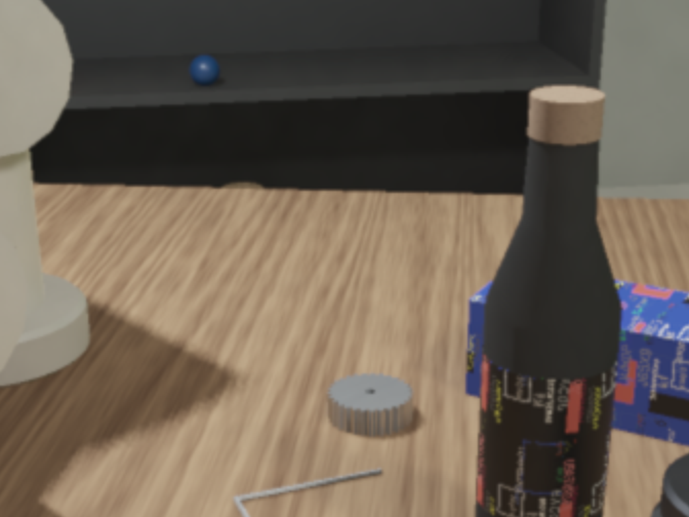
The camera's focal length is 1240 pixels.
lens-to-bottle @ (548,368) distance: 21 inches.
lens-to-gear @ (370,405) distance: 28 inches.
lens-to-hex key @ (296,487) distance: 26 inches.
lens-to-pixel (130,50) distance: 72 inches.
